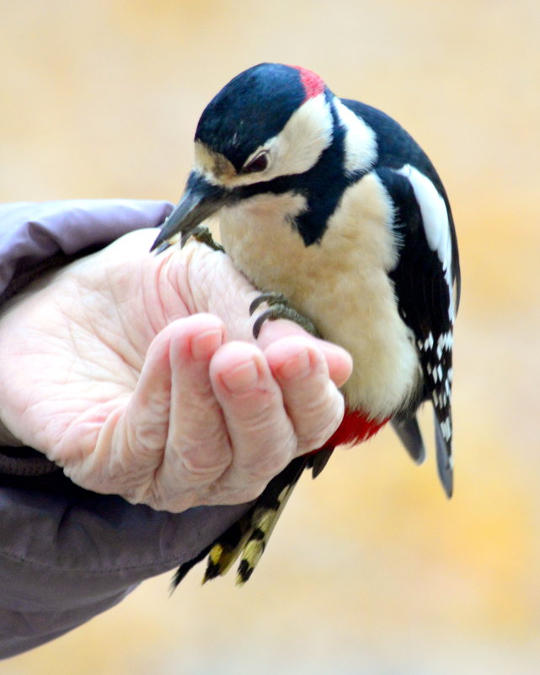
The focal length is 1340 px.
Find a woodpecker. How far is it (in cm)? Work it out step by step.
Position in the image: (329, 257)
Endpoints: (291, 67), (447, 493)
Apparent size = √((447 - 291)² + (493 - 67)²) = 454 px
True size ≈ 11.8 cm
Distance = focal length · true size / apparent size = 1340 · 11.8 / 454 = 34.8 cm
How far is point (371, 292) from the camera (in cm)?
35.2
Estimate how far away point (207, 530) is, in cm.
35.3
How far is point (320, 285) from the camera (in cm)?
34.6
